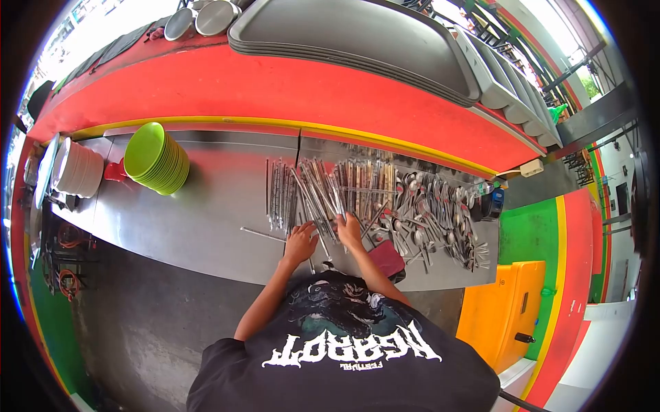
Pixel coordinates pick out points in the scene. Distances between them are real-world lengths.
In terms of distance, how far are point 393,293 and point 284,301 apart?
255 millimetres

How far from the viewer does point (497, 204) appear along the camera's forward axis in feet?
2.462

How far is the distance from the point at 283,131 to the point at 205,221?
403 mm

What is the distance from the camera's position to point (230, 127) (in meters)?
0.646

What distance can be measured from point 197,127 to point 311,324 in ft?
2.392

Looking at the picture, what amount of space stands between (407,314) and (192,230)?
0.675 m

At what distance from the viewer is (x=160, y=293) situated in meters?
1.178

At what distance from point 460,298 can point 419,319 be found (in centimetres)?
184.3

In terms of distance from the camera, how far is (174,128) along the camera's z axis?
61.2 cm

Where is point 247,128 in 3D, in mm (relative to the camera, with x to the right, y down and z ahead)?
(-277, -270, 654)

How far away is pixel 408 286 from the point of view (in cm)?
69.1

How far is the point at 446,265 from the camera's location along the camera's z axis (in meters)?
0.732

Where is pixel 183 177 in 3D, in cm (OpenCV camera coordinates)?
(-47.4, -9.5, 56.8)

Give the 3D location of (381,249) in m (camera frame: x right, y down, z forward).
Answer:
(0.177, 0.142, 0.676)

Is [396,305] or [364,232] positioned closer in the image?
[396,305]

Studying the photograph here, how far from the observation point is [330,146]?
2.477ft

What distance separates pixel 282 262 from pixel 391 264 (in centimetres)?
35.6

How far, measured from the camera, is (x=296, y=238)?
0.567 metres

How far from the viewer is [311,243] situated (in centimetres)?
57.8
